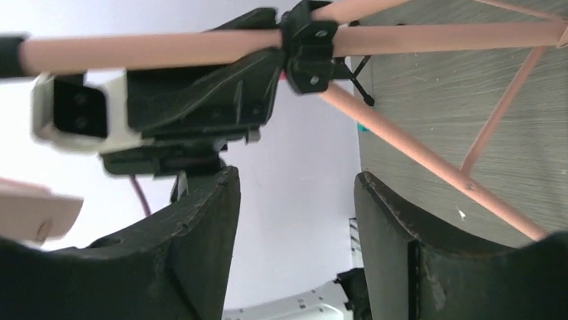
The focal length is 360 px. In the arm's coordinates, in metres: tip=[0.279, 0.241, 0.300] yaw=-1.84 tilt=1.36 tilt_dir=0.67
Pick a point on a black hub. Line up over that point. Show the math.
Black hub: pixel (311, 52)
Going straight down, the gripper lands: right of the picture
Error right in the picture ≈ -0.069 m
Error up in the picture ≈ 0.048 m
Picture right, in the arm's axes = (cos(yaw), sin(yaw)) = (cos(-1.84), sin(-1.84)) = (-0.266, -0.964)
Picture up, in the arm's axes = (-sin(yaw), cos(yaw)) = (0.964, -0.266)
Move = error right × picture right + error up × picture up = -0.069 × (-0.266, -0.964) + 0.048 × (0.964, -0.266) = (0.065, 0.054) m
New position = tip + move = (0.279, 0.241) + (0.065, 0.054) = (0.344, 0.295) m
Distance to move = √(0.065² + 0.054²) = 0.085 m
Lined up already (within 0.02 m)? 0.085 ≥ 0.02, so no
